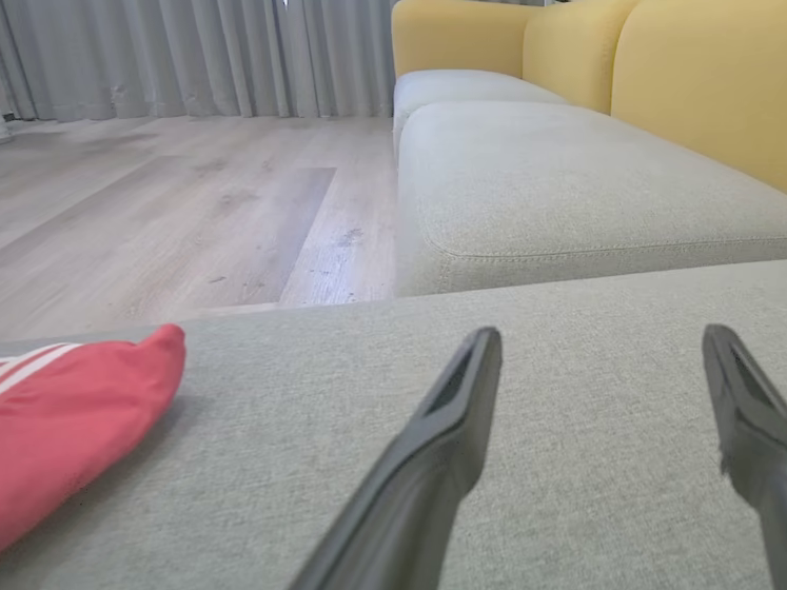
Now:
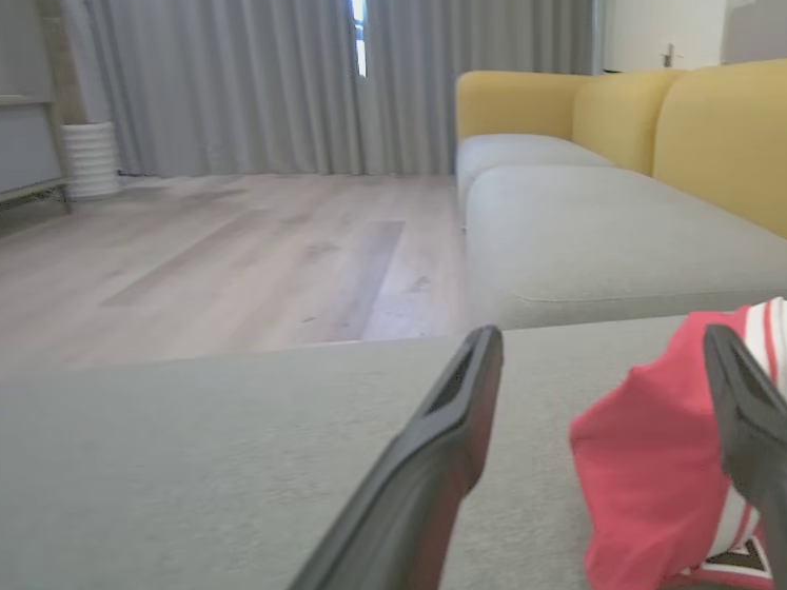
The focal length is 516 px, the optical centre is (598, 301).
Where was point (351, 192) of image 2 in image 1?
[276, 135]
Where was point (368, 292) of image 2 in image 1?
[290, 247]
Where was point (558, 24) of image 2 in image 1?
out of view
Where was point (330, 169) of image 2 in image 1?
[253, 110]
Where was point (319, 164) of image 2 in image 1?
[241, 106]
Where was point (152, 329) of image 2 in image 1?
[30, 295]
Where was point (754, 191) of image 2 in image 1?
[724, 128]
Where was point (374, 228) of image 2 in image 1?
[301, 175]
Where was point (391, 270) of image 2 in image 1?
[319, 222]
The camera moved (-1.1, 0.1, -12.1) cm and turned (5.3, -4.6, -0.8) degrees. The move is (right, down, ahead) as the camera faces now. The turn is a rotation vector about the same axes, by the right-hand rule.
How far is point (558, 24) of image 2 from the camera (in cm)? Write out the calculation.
In image 1: out of view, so can't triangulate
Estimated depth ~ 348.1 cm
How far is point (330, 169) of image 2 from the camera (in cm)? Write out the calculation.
In image 1: (253, 110)
Lens distortion: too large to triangulate
Estimated depth ~ 340.8 cm
